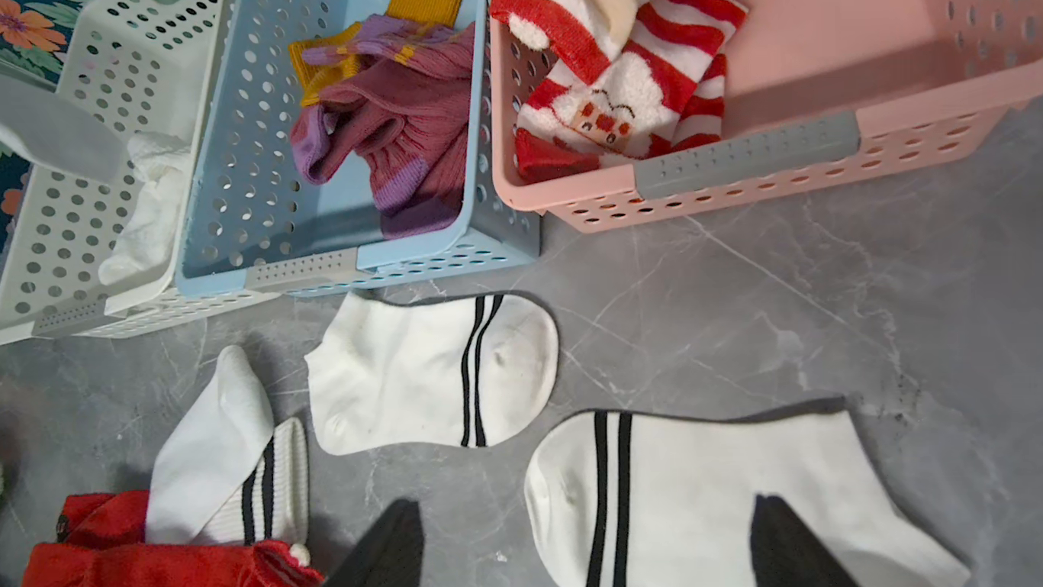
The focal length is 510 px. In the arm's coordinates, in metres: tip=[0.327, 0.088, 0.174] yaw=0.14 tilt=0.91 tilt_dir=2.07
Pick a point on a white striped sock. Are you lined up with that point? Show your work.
White striped sock: at (687, 501)
Spot straight below the gripper: (722, 479)
Gap right in the image: about -0.017 m
Gap up in the image: about -0.010 m
Image right, in the arm's axes = (cos(yaw), sin(yaw)) = (cos(0.14), sin(0.14)) = (0.990, 0.140)
Image up, in the arm's axes = (-sin(yaw), cos(yaw)) = (-0.140, 0.990)
Move = gap right * image right + gap up * image up = -0.017 * (0.990, 0.140) + (-0.010) * (-0.140, 0.990) = (-0.015, -0.012) m
Goal = tip + move = (0.327, 0.088) + (-0.015, -0.012) = (0.312, 0.076) m
Distance to move = sqrt((-0.015)^2 + (-0.012)^2) = 0.019 m
Lined up (within 0.02 m)? 0.019 < 0.02, so yes
